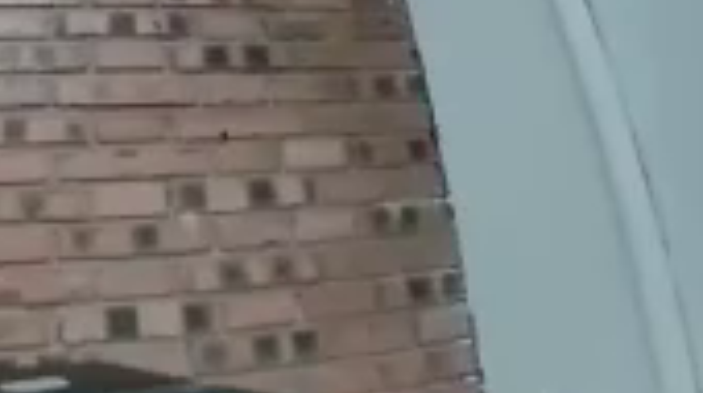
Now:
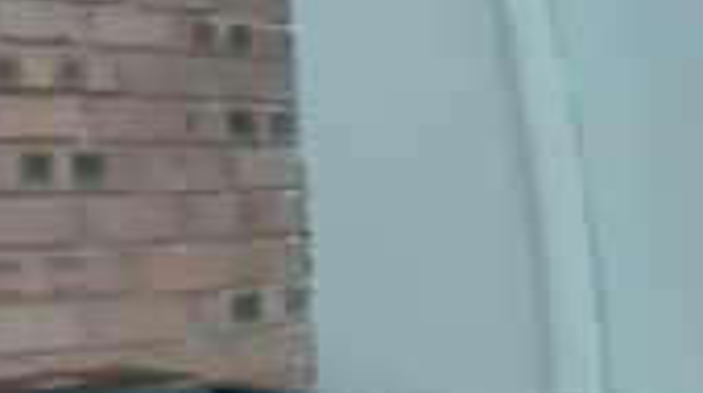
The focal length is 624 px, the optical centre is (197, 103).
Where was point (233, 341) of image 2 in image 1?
out of view
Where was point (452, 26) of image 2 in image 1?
[583, 217]
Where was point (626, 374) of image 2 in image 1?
out of view
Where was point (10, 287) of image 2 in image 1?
out of view
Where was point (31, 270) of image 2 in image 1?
out of view
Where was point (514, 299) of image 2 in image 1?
out of view
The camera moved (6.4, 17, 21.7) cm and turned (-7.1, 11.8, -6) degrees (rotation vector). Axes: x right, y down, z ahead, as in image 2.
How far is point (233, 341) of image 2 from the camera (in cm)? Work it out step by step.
Match in image 1: out of view, so can't triangulate
Depth ~ 74.3 cm
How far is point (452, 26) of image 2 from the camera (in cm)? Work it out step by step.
Match in image 1: (583, 217)
Lens distortion: too large to triangulate
Depth ~ 60.1 cm
